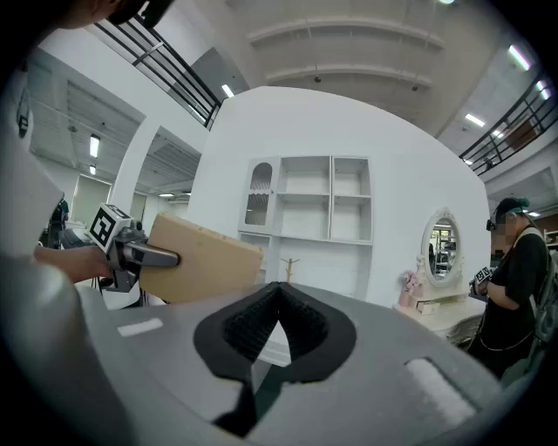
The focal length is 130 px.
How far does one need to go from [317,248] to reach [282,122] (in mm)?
1445

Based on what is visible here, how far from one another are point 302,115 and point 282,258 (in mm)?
1572

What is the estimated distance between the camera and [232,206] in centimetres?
136.0

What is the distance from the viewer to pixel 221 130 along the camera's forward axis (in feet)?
5.514

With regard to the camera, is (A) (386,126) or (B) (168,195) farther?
(B) (168,195)

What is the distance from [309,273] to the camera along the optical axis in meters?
1.049

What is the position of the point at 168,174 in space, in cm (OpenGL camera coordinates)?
(-280.4, 114.7, -268.2)

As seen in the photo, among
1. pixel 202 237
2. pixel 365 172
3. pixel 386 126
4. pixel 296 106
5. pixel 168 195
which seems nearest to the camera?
pixel 202 237

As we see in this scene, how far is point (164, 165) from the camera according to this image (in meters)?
2.205

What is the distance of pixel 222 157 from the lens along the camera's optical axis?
1.550 m

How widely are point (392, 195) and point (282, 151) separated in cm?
111.9

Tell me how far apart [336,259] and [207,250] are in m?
1.017

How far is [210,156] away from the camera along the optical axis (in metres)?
1.643

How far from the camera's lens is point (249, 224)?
1.010 metres

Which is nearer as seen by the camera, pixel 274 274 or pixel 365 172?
pixel 365 172

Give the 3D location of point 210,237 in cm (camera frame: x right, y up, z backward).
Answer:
(-12.7, -3.3, -22.8)

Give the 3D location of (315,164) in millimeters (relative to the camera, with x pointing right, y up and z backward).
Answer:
(303, 466, -1038)

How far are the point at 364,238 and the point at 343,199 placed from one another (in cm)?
32.5

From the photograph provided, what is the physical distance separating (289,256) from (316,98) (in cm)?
187.2

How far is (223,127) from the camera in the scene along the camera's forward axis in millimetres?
1682

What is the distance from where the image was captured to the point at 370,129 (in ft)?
3.373

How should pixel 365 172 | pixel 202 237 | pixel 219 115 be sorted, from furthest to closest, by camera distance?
1. pixel 219 115
2. pixel 365 172
3. pixel 202 237

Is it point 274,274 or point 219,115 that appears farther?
point 219,115
